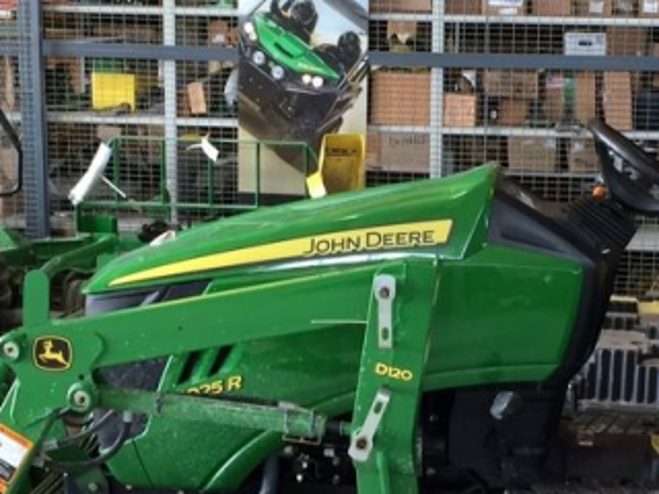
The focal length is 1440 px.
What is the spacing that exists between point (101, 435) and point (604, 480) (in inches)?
43.2

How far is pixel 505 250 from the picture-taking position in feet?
9.54

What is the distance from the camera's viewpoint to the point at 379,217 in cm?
293

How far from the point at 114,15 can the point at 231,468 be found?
456 centimetres

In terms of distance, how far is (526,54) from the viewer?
662 cm

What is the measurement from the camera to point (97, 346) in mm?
2853

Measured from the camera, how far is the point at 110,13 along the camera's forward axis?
7201mm

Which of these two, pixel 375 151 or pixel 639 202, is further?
pixel 375 151

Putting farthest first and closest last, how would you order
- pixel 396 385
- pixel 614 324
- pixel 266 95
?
pixel 266 95, pixel 614 324, pixel 396 385

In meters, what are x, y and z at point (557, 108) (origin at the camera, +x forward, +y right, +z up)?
(6.94, 1.10, 0.67)

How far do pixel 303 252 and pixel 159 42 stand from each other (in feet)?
15.2

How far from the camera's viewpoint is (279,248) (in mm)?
2971

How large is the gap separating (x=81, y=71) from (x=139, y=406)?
463cm

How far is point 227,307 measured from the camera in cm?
283

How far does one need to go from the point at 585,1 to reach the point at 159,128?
7.23 ft

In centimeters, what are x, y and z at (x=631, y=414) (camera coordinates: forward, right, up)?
(346, 73, -41)

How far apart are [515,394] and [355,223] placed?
1.61ft

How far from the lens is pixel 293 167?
23.1 feet

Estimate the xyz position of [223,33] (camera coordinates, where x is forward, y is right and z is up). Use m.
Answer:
(7.29, -0.52, 1.06)

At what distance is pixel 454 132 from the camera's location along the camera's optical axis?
275 inches

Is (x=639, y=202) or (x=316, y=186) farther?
(x=316, y=186)

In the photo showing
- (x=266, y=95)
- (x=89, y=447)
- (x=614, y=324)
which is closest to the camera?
(x=89, y=447)

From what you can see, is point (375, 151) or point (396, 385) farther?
point (375, 151)
